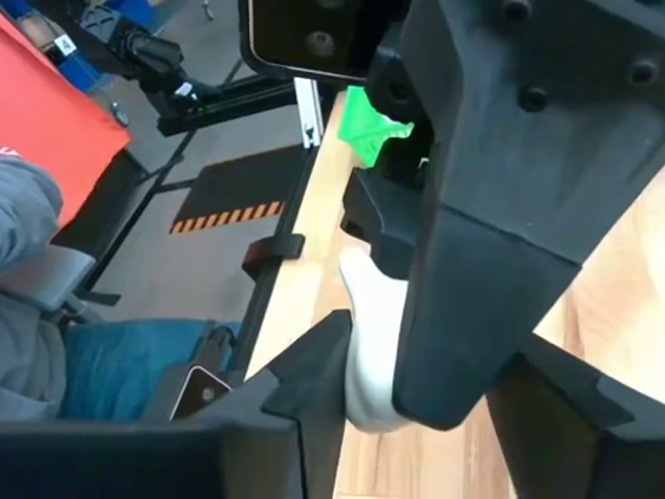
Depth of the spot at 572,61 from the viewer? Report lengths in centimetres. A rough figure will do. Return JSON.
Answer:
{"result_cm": 6}
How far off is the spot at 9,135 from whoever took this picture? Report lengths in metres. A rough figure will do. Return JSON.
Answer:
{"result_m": 1.92}
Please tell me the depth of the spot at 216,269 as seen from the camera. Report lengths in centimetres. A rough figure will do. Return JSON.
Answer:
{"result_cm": 178}
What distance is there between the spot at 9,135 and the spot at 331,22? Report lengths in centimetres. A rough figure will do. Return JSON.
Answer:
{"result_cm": 222}
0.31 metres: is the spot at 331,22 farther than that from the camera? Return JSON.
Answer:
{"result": false}
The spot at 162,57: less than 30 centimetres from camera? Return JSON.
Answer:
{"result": false}
